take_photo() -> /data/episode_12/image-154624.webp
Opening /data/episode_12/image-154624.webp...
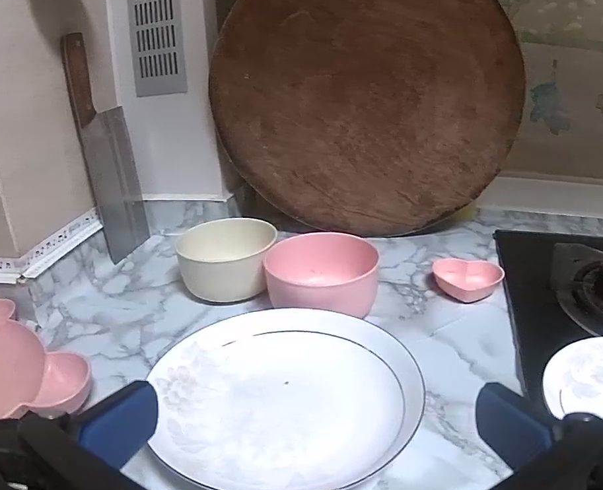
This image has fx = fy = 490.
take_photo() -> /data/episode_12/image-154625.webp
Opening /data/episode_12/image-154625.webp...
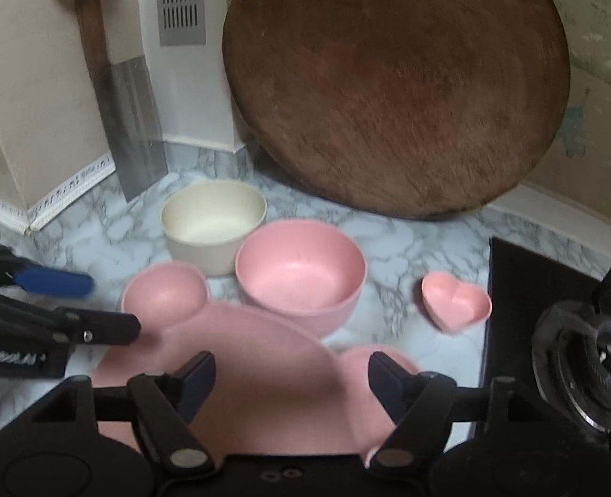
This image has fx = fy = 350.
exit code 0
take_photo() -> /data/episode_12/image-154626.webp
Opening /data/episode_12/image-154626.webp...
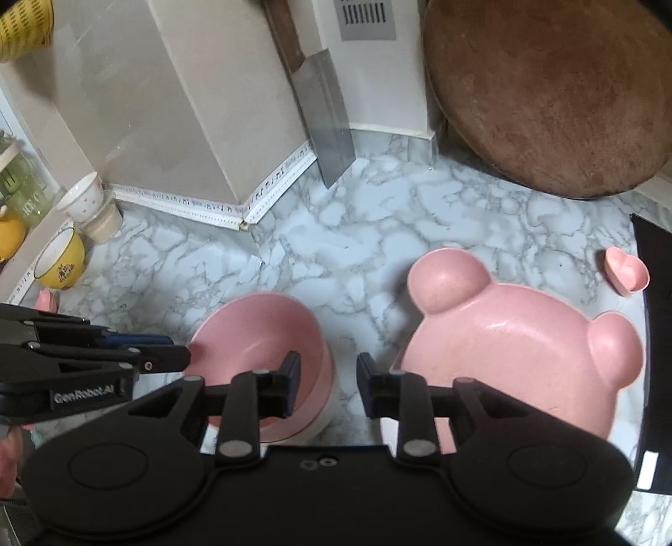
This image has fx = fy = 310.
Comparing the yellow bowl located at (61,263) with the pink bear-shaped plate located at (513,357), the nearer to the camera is the pink bear-shaped plate.
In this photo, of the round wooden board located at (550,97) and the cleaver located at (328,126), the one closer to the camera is the round wooden board.
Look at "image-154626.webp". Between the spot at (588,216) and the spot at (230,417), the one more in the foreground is the spot at (230,417).
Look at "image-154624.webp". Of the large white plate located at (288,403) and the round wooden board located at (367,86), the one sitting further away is the round wooden board.
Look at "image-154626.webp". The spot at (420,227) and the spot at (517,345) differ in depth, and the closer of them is the spot at (517,345).
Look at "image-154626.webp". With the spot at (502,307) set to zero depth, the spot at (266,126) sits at 9 cm.
